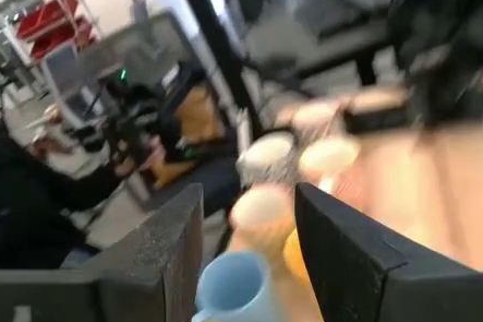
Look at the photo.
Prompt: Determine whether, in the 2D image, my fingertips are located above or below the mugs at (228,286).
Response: Above.

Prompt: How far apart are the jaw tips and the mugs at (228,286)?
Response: Roughly 371 mm.

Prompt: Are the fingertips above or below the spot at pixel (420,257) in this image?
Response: Above.

